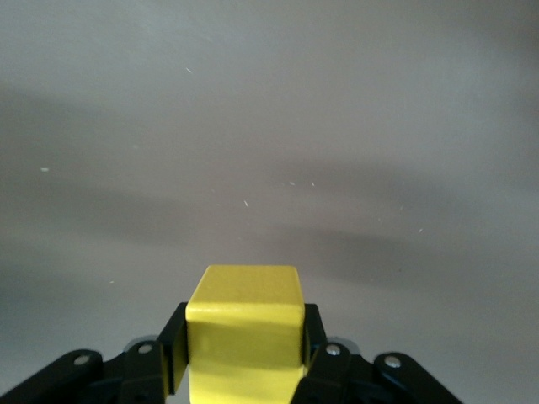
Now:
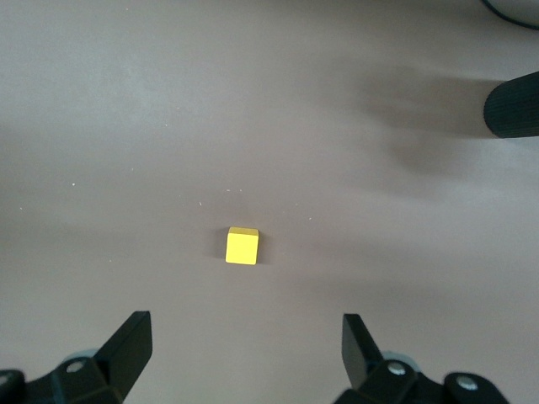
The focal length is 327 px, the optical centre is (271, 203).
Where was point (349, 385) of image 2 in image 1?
on the gripper
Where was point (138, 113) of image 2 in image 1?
[139, 47]
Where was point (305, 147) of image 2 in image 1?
[427, 113]
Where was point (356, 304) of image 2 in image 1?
[470, 350]
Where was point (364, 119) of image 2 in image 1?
out of view
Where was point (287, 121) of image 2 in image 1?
[402, 65]
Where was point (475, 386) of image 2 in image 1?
on the gripper
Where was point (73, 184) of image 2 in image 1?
[44, 168]
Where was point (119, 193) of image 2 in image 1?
[116, 183]
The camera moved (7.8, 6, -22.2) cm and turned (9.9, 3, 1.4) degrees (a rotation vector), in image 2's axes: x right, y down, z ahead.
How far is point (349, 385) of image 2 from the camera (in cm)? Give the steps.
Same point in image 1: it moves with the camera, so can't triangulate
Depth ~ 62.6 cm
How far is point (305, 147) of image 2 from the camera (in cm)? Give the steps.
Same point in image 1: (427, 113)
Lens distortion: small
With the camera's turn undone = (427, 113) rotated by (-9.9, -3, -1.4) degrees = (400, 170)
Shift in x = 400 - 305 = 95 px
Pixels from centre = 400 - 271 = 129 px
Depth = (focal length * move right - pixels from centre * move ahead) / shift = (327 * 7.8 - 129 * (-22.2)) / 95 = (2550.6 - (-2863.8)) / 95 = 5414.4 / 95 = 57.0 cm
